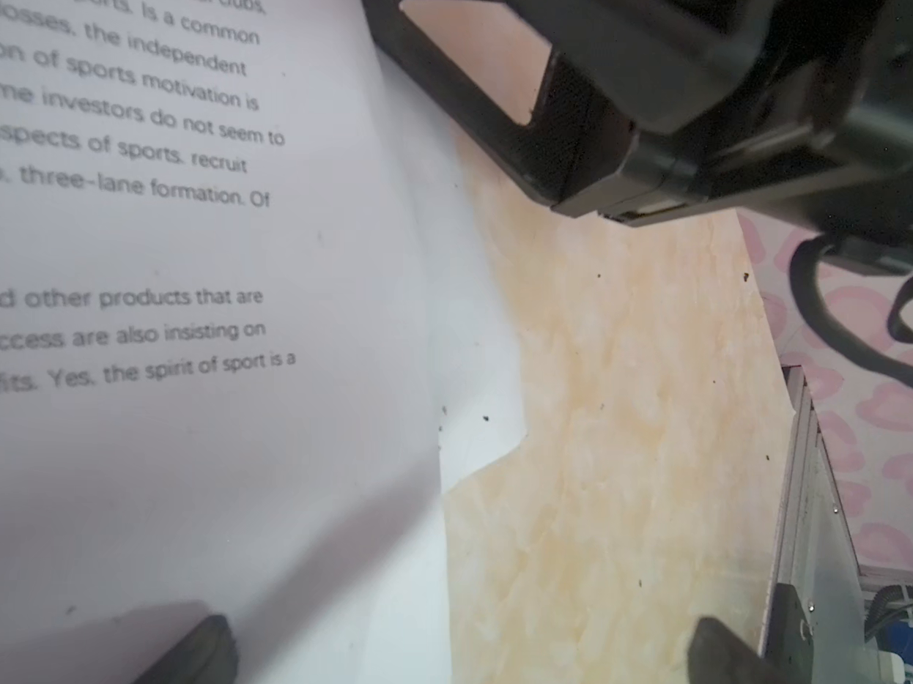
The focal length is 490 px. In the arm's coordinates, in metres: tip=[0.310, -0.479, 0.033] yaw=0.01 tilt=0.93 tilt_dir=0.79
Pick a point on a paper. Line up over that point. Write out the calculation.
Paper: at (75, 128)
Where the gripper would land: (347, 604)
Error right in the image: about -0.061 m
Error up in the image: about 0.090 m
Image right, in the arm's axes = (cos(yaw), sin(yaw)) = (cos(0.01), sin(0.01)) = (1.000, 0.010)
Image up, in the arm's axes = (-sin(yaw), cos(yaw)) = (-0.010, 1.000)
Move = error right * image right + error up * image up = -0.061 * (1.000, 0.010) + 0.090 * (-0.010, 1.000) = (-0.062, 0.089) m
Target = tip + move = (0.310, -0.479) + (-0.062, 0.089) = (0.248, -0.390) m
Length of the move = sqrt((-0.062)^2 + 0.089^2) = 0.108 m
Lined up already (within 0.02 m)? 0.108 >= 0.02, so no
